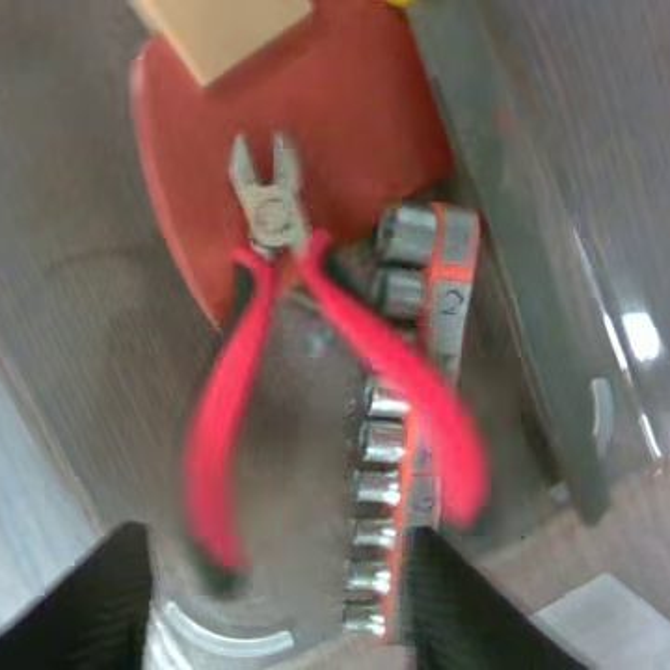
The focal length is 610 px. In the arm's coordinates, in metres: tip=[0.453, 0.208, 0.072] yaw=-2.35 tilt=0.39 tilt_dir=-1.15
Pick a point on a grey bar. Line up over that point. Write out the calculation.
Grey bar: at (516, 263)
Spot straight below the gripper: (237, 437)
Gap right in the image ≈ 0.082 m
Gap up in the image ≈ 0.050 m
Image right, in the arm's axes = (cos(yaw), sin(yaw)) = (cos(-2.35), sin(-2.35)) = (-0.703, -0.711)
Image up, in the arm's axes = (-sin(yaw), cos(yaw)) = (0.711, -0.703)
Move = gap right * image right + gap up * image up = 0.082 * (-0.703, -0.711) + 0.050 * (0.711, -0.703) = (-0.022, -0.093) m
Goal = tip + move = (0.453, 0.208) + (-0.022, -0.093) = (0.431, 0.115) m
Distance to move = sqrt((-0.022)^2 + (-0.093)^2) = 0.096 m
Lined up before moving (within 0.02 m)? 0.096 >= 0.02, so no
